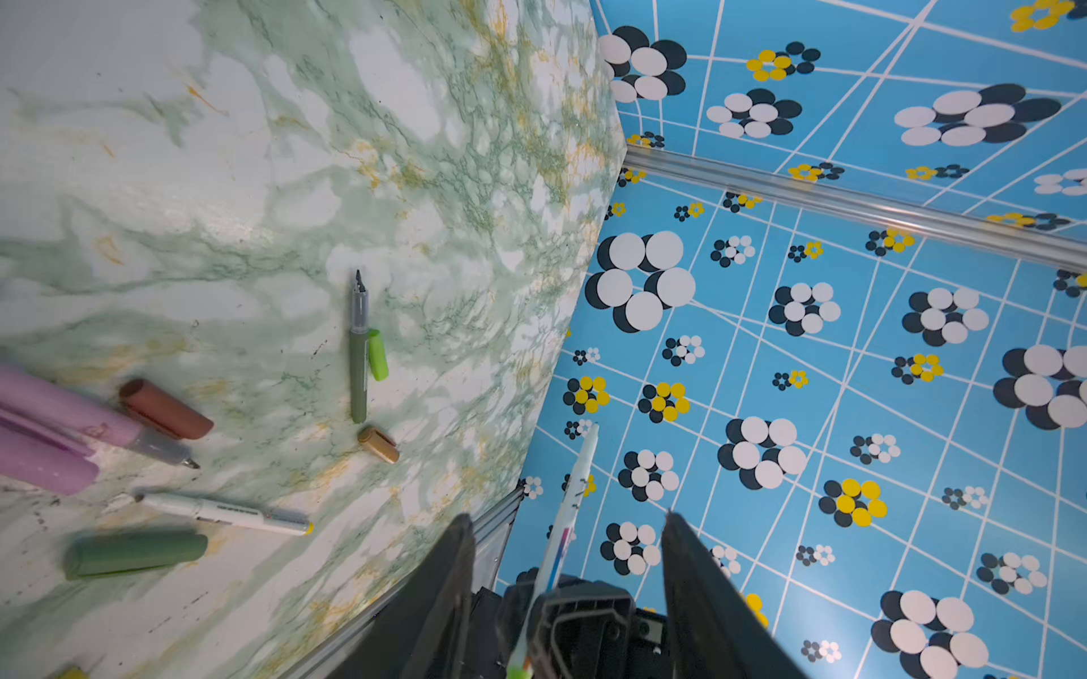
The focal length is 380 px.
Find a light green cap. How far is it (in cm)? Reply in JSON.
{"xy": [378, 354], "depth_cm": 30.3}
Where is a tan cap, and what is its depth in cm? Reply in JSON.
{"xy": [378, 445], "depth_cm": 33.6}
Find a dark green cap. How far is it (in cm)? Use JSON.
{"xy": [135, 552], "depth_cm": 19.2}
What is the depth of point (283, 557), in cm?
29.0
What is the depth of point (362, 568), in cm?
38.7
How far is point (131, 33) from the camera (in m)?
0.15
